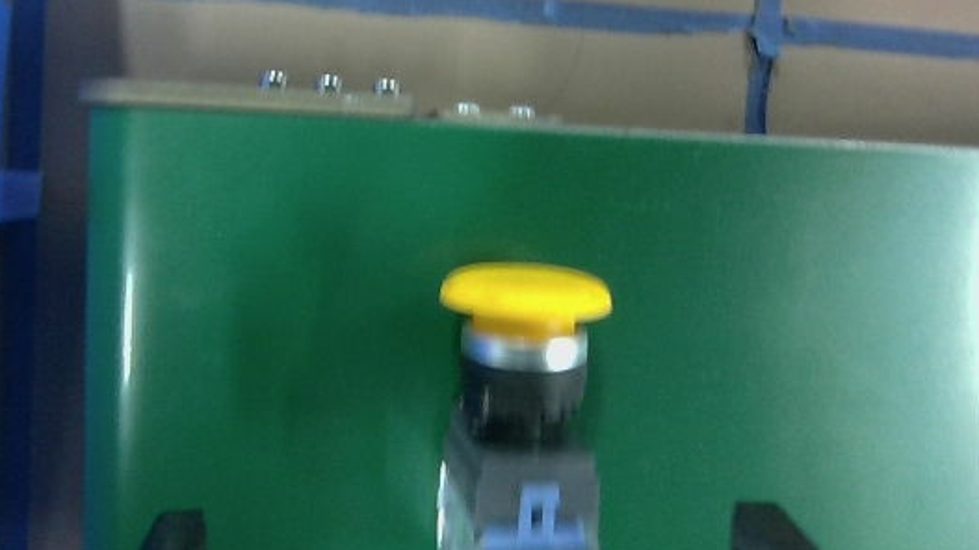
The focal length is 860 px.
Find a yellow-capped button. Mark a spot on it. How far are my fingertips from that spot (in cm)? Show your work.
Where the fingertips would meet: pixel (462, 529), depth ≈ 16.0 cm
Yellow-capped button: pixel (535, 301), depth ≈ 20.7 cm
Forward = object depth - fingertip depth = 20.7 - 16.0 = 4.7 cm
Right of the fingertips ≈ 2.1 cm
Down from the fingertips ≈ -3.8 cm
Distance = √(forward² + right² + down²) = √(4.7² + 2.1² + (-3.8)²) = 6.4 cm
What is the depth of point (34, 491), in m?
0.27
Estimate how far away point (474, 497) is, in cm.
19.7
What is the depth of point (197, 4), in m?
0.27
